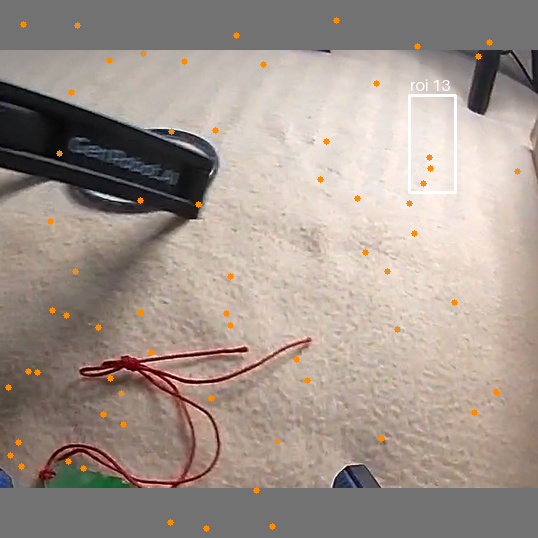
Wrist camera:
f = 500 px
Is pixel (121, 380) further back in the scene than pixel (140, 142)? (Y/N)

Y

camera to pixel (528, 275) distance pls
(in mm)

213

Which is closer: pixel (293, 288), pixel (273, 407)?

pixel (273, 407)

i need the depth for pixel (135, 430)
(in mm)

144

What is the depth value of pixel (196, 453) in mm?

142

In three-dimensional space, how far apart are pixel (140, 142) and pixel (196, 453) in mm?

91

